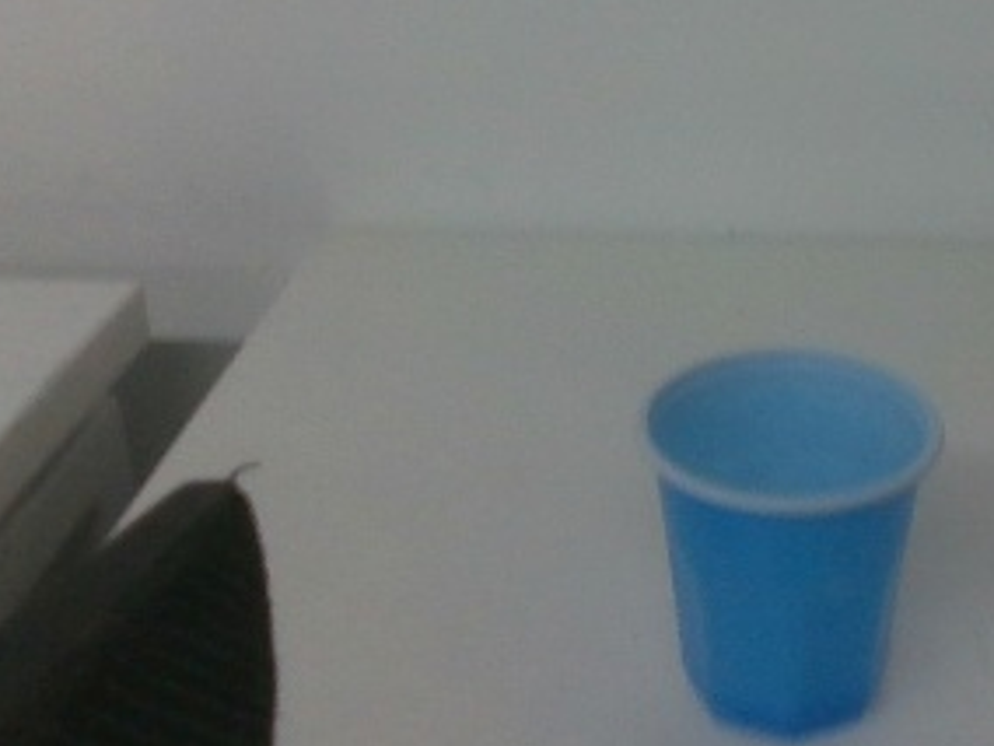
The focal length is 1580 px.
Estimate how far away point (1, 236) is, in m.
0.68
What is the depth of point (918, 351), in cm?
56.0
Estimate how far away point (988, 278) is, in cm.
61.1
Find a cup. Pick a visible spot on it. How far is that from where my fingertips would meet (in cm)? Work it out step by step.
Where the fingertips would meet: at (760, 560), depth: about 11.9 cm
Cup: at (792, 541), depth: about 35.2 cm
Ahead = object depth - fingertip depth = 35.2 - 11.9 = 23.3 cm
Right of the fingertips: about 1.5 cm
Down from the fingertips: about 5.2 cm
Total distance = sqrt(ahead^2 + right^2 + down^2) = sqrt(23.3^2 + 1.5^2 + 5.2^2) = 23.9 cm
